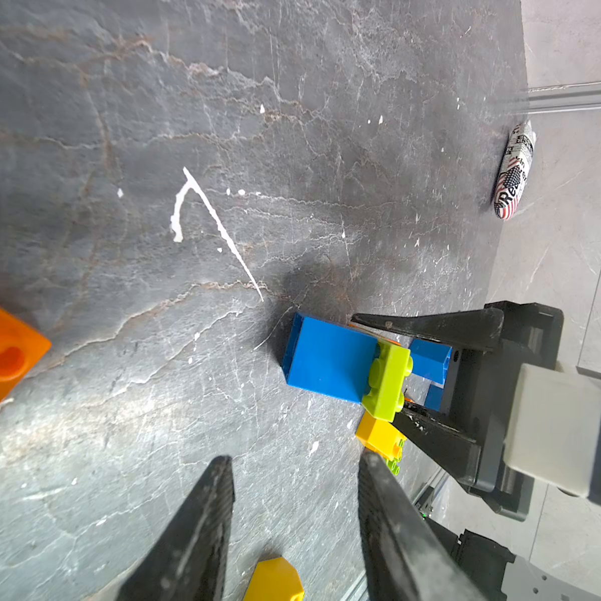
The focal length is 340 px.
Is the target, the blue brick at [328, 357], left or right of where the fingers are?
right

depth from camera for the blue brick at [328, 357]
about 167 millimeters

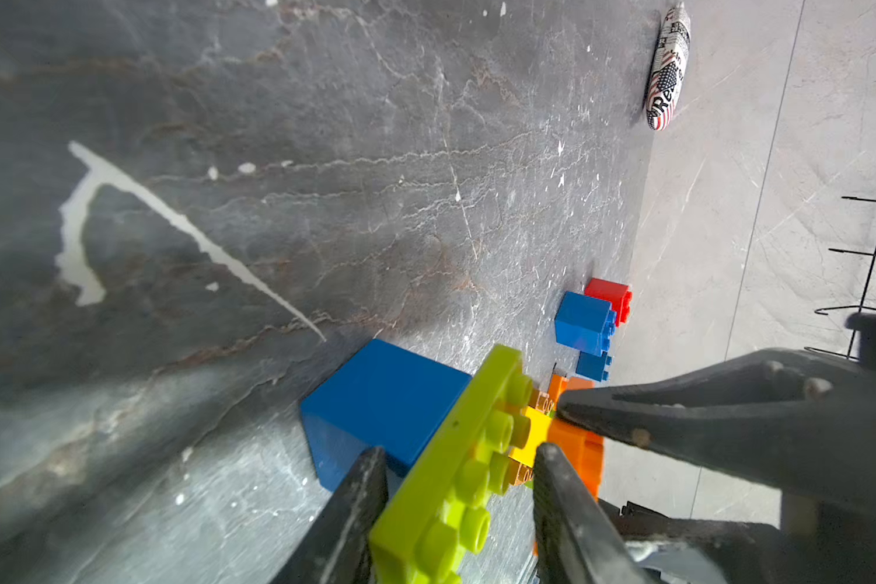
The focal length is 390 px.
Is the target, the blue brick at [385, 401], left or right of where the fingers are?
left

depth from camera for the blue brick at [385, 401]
about 108 millimeters

